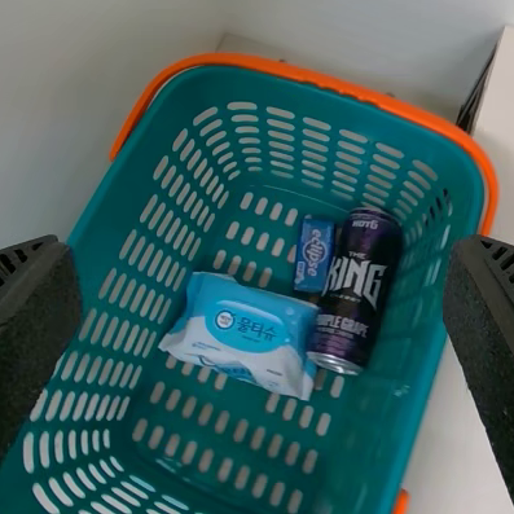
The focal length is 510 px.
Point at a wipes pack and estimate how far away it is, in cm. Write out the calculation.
Pixel: (244, 334)
Endpoints: (233, 375), (261, 290)
Span in pixels = √((261 - 233)² + (375 - 290)²) = 89 px
Physical span ≈ 8.3 cm
Depth = focal length · physical span / span in pixels = 510 · 8.3 / 89 = 47.6 cm
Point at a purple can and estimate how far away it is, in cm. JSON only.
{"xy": [359, 289], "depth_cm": 46.6}
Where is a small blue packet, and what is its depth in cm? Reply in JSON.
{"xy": [313, 254], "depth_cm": 51.6}
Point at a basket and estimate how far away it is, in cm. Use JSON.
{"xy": [402, 422], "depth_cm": 30.6}
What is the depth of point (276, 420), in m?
0.487
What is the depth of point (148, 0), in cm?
46.0
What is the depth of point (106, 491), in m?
0.406
